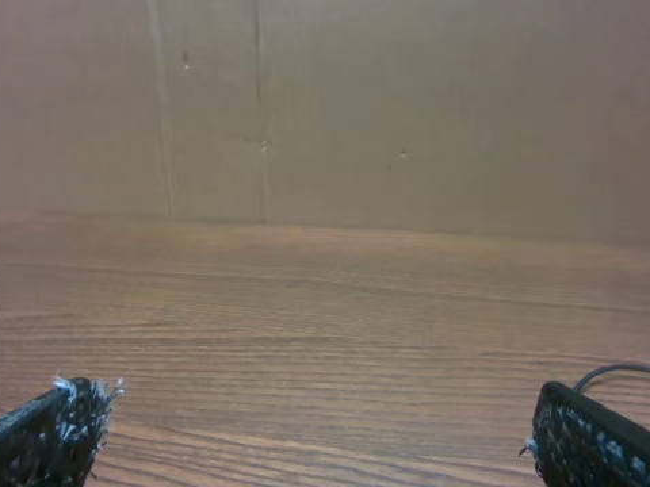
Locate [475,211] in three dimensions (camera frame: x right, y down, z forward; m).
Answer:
(0.208, -0.044, 0.605)

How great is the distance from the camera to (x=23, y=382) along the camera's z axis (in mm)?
357

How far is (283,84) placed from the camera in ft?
1.879

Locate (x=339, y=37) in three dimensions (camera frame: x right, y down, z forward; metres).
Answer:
(0.018, -0.256, 0.540)

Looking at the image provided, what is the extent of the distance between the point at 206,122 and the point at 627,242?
598mm

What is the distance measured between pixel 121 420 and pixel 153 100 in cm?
44.3

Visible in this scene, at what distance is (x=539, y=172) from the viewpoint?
0.572 metres

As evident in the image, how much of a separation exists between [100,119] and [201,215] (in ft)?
0.643

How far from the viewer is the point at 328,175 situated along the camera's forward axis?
0.613m

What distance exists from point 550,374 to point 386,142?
1.128ft

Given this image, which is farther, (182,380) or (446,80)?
(446,80)

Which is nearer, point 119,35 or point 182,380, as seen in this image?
point 182,380

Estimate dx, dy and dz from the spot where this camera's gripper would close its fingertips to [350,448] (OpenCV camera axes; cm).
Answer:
(1.8, 10.6, 20.6)

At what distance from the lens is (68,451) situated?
3.20 inches

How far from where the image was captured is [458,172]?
587 millimetres

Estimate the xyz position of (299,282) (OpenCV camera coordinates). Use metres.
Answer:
(-0.028, 0.044, 0.501)

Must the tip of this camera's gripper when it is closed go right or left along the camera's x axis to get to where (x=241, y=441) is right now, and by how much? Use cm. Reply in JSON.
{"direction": "left", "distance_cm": 5.7}

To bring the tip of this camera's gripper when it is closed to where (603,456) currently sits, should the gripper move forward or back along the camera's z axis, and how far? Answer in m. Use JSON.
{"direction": "back", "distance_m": 0.021}

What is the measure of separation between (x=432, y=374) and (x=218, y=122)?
0.435 meters

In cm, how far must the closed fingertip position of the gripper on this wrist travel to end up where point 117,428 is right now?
28.4

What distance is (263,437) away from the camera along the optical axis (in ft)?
1.014

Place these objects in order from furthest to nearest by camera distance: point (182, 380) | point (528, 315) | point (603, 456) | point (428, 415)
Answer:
point (528, 315), point (182, 380), point (428, 415), point (603, 456)

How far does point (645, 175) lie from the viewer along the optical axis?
0.555 metres

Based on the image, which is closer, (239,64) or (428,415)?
(428,415)

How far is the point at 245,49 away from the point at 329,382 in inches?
16.90

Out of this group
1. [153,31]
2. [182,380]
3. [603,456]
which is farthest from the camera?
[153,31]

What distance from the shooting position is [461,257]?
555 mm
